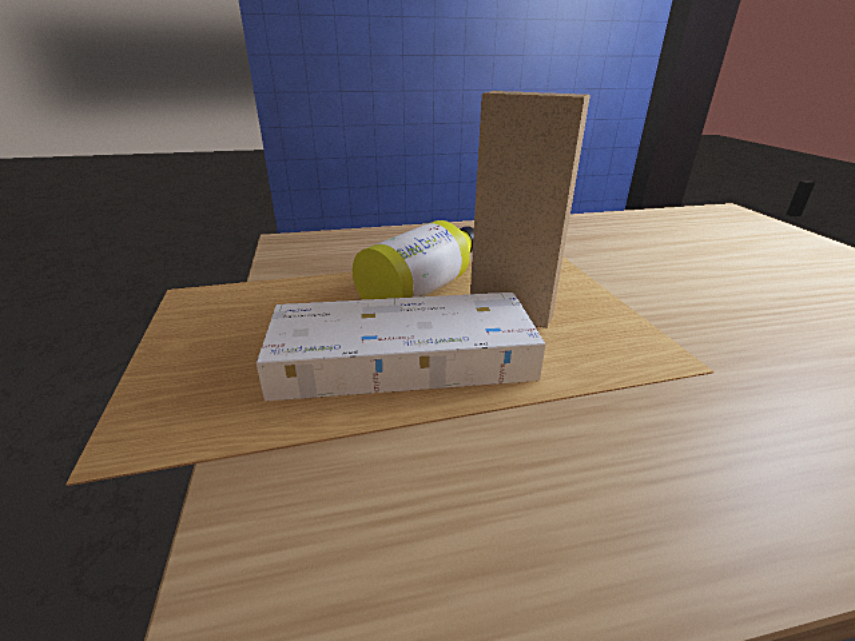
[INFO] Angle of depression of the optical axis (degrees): 31
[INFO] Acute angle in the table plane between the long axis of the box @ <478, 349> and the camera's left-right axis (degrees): 7
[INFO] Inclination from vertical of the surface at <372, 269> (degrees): 0
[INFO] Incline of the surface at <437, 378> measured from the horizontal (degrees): 90
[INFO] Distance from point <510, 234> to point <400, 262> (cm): 10
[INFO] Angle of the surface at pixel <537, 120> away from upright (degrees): 0
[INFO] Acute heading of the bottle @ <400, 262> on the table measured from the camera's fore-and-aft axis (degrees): 39
